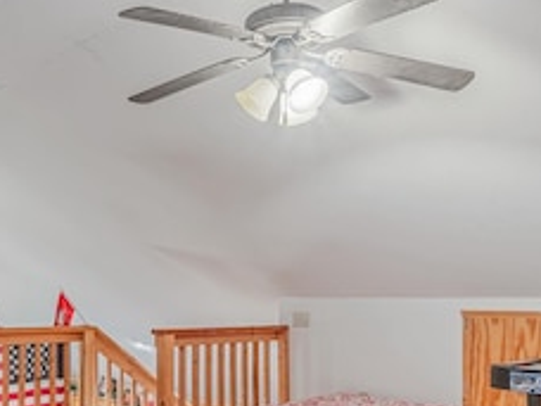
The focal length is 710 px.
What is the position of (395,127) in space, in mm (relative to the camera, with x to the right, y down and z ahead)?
(586, -346, 3678)

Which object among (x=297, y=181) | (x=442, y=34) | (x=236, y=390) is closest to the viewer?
(x=442, y=34)

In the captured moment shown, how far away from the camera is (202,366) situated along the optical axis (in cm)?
521

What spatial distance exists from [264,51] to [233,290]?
3.92m

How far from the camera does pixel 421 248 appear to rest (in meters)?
4.56

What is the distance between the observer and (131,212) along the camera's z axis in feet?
17.4

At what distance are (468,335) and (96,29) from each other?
10.3 ft

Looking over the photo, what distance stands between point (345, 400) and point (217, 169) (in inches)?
73.1

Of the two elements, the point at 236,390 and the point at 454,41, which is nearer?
the point at 454,41

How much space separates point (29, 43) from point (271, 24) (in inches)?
80.2

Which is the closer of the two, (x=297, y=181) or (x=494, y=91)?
(x=494, y=91)

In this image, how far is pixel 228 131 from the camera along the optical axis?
13.5 feet

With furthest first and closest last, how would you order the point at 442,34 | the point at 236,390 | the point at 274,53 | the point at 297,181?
the point at 236,390 → the point at 297,181 → the point at 442,34 → the point at 274,53

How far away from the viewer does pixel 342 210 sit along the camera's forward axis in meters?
4.44

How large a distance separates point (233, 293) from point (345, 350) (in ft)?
3.59

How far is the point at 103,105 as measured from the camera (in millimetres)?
4264

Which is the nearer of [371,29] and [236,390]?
[371,29]

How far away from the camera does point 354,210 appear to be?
4.40m

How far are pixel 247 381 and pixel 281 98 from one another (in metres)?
3.62

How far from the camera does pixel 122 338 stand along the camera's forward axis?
25.1 feet

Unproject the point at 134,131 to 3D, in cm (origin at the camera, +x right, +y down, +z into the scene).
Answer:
(-85, -42, 441)

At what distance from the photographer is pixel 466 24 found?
9.96 feet

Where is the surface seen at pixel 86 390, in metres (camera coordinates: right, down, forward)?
(-1.47, 1.49, 5.39)
